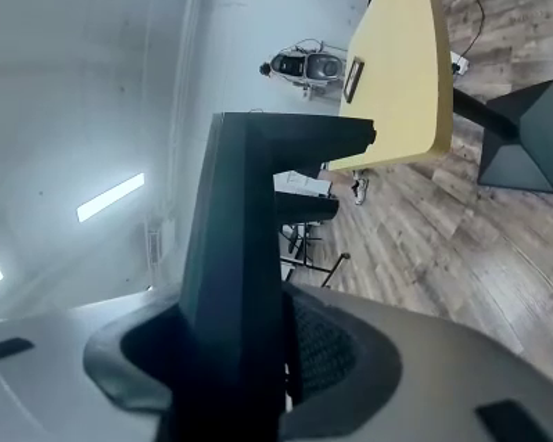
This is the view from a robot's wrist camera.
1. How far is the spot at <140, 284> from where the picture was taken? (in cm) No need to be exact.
443 centimeters.
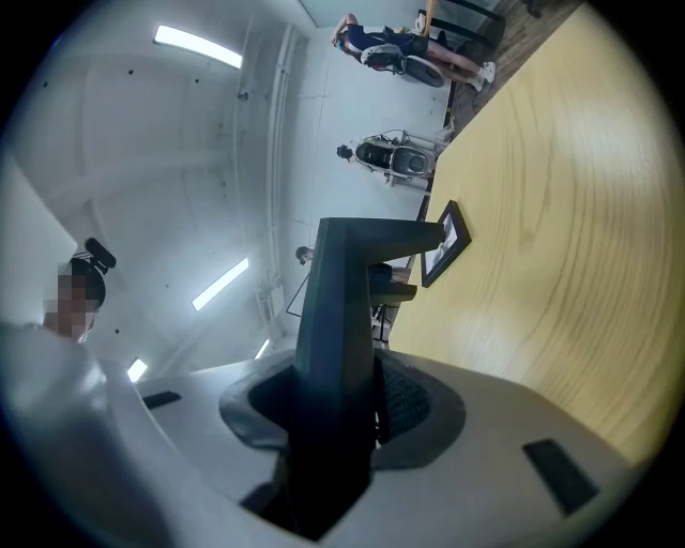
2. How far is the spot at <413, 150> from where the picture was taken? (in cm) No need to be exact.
151 centimeters.
